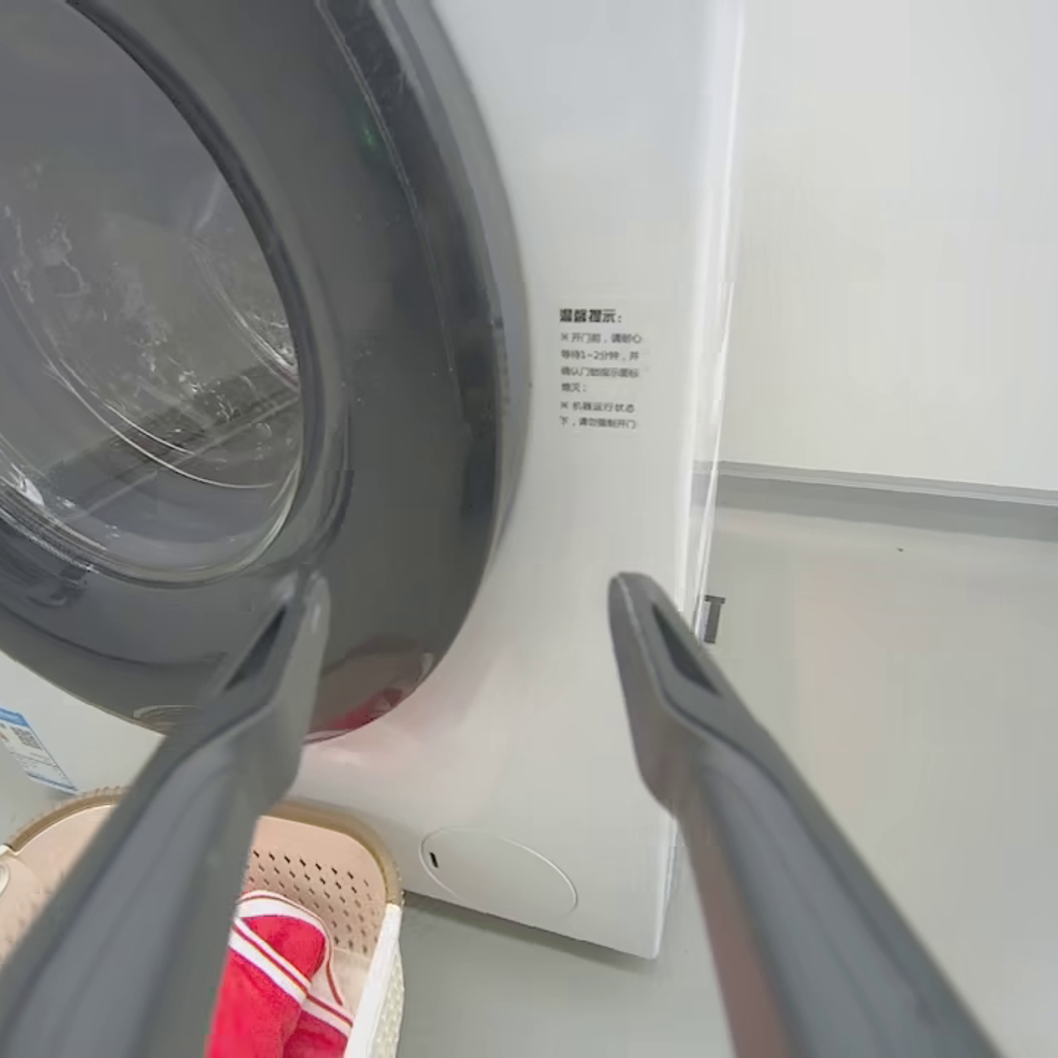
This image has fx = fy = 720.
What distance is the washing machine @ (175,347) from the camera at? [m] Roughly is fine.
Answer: about 0.38 metres
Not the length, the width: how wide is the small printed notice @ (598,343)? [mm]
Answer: about 30 millimetres
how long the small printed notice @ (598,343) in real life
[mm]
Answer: about 45 millimetres
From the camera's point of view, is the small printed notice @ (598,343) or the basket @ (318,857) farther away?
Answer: the basket
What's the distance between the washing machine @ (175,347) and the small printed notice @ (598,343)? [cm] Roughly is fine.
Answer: about 23 centimetres
